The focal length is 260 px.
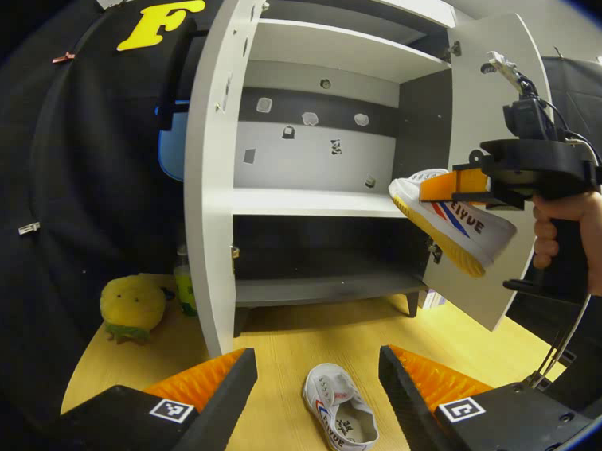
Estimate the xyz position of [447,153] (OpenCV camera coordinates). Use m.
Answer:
(0.329, -0.189, 0.485)

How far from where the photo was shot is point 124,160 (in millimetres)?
622

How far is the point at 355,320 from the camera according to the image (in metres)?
0.58

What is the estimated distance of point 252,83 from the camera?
0.58 meters

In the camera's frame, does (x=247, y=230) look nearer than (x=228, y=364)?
No

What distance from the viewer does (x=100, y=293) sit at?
2.238 feet

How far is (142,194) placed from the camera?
0.67 meters

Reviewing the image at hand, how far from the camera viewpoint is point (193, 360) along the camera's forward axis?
406mm

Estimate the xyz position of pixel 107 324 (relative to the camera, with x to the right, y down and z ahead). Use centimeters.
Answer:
(-42.2, 23.6, 39.1)

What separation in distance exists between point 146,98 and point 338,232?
0.78 metres

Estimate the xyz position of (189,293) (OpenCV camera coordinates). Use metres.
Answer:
(-0.261, 0.177, 0.535)

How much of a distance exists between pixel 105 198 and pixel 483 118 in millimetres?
1019

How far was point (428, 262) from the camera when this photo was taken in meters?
0.54

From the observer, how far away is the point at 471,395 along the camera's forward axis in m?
0.07

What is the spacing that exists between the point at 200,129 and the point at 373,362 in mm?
531

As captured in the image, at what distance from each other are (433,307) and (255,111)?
79.4 cm

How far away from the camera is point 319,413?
284 mm

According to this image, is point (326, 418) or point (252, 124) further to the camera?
point (252, 124)

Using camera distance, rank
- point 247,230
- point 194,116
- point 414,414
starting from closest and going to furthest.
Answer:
1. point 414,414
2. point 194,116
3. point 247,230

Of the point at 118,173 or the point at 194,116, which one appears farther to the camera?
the point at 118,173

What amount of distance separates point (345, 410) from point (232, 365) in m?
0.32

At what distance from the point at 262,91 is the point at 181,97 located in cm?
25.7

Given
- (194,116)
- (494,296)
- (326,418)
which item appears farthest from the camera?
(494,296)
